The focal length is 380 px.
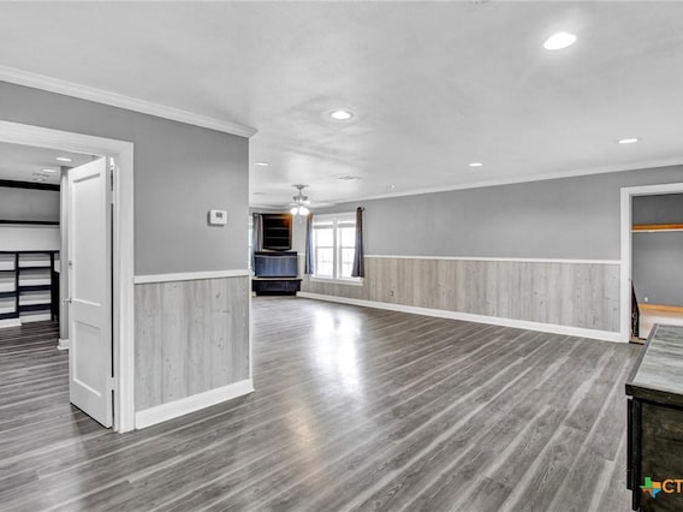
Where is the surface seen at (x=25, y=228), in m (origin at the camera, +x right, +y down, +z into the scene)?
(-5.42, -0.46, 6.81)

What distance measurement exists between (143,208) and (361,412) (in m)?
2.38

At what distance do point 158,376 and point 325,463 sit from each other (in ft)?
5.07

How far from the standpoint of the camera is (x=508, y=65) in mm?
2330

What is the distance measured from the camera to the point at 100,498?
2148 millimetres

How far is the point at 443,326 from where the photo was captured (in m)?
6.51

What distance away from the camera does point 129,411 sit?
2.94m

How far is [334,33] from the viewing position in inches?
78.7

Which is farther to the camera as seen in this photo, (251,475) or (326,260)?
(326,260)

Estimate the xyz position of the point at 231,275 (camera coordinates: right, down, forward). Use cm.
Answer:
(-101, 18, 355)

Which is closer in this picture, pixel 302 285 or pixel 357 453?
pixel 357 453

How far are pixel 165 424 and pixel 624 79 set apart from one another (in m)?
4.20

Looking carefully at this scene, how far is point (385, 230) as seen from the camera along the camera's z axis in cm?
854

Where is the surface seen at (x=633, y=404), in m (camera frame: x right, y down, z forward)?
(0.99, 0.50, 1.24)

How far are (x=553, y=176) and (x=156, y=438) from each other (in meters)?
6.15

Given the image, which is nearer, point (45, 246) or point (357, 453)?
point (357, 453)

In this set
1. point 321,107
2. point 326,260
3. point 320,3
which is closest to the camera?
point 320,3

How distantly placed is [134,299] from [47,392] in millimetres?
1694

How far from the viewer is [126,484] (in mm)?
2262

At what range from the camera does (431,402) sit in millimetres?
3334

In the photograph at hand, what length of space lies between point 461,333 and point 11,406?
535cm

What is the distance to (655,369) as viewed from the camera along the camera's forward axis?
1.37 meters

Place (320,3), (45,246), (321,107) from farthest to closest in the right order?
(45,246) > (321,107) > (320,3)
